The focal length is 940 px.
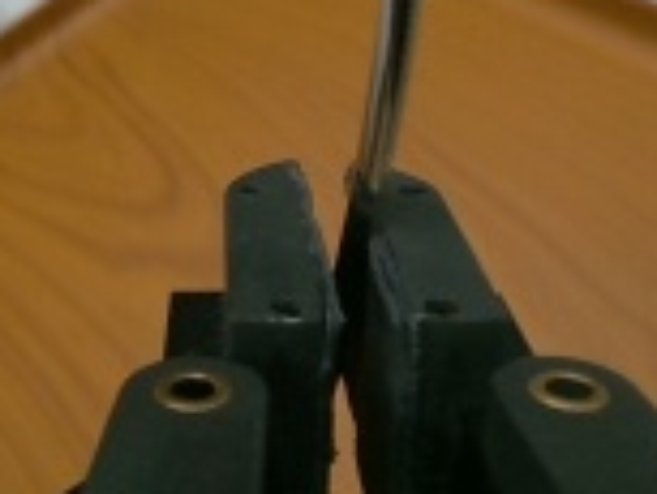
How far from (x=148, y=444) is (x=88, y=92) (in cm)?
26.2

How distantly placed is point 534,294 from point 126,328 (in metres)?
0.101

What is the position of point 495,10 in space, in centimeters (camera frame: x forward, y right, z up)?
(27.3, 4.8, 6.9)

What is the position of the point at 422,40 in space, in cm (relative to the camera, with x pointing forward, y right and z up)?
(27.4, 2.7, 6.1)

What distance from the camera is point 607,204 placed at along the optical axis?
0.721 feet

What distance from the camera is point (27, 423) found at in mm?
228

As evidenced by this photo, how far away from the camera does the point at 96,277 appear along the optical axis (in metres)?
0.252

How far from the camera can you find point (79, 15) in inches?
13.25

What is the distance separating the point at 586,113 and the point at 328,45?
3.34 inches

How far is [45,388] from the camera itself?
9.18 inches

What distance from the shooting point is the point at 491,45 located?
264 millimetres

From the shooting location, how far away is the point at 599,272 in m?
0.209

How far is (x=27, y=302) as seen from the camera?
0.254 metres

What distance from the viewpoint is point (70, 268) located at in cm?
25.8

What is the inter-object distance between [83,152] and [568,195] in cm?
14.9

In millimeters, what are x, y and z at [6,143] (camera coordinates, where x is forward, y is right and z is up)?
(304, -109, 35)
